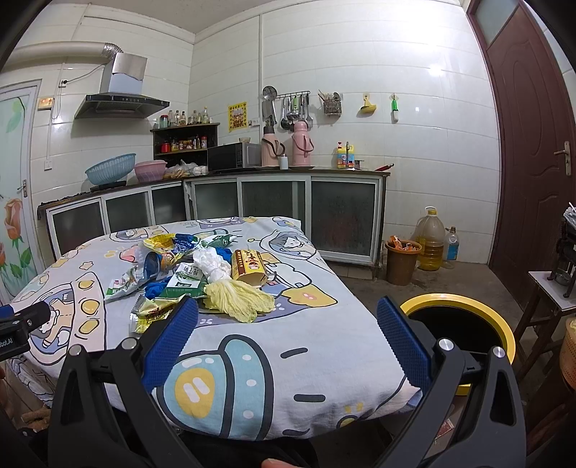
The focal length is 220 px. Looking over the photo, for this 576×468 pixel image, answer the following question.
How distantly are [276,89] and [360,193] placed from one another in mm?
1437

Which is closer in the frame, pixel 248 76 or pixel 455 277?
pixel 455 277

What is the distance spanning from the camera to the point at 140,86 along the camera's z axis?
1422mm

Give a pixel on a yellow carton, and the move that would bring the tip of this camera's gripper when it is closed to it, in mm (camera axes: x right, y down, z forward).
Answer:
(250, 270), offset (-70, 29, 267)

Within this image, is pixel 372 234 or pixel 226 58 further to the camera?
pixel 226 58

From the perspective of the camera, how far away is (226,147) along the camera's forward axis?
6.283ft

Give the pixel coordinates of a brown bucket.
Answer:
[401, 261]

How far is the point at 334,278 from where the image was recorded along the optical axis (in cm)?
43.7

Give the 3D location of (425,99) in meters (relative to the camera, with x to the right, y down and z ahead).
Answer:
(1.193, -1.168, 1.376)

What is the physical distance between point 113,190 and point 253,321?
170.6 centimetres

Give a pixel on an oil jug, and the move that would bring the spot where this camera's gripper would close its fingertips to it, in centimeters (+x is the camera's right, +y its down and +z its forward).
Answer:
(430,239), offset (113.1, 0.6, 137.3)

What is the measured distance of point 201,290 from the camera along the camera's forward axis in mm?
322

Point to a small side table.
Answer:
(554, 288)

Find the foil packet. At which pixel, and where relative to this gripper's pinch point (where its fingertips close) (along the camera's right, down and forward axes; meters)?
[151,313], offset (-0.186, 0.070, 0.115)

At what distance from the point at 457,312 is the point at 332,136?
1.798 meters

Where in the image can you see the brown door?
(532,144)

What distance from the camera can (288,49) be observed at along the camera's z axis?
1704 mm

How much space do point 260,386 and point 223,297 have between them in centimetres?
15.9

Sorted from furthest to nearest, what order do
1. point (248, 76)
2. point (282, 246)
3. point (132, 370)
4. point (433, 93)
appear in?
point (248, 76)
point (433, 93)
point (282, 246)
point (132, 370)

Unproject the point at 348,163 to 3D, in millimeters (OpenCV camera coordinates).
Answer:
(508, -591, 1749)

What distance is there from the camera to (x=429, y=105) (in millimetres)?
1378

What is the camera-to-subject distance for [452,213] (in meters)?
1.548

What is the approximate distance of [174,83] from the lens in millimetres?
2083
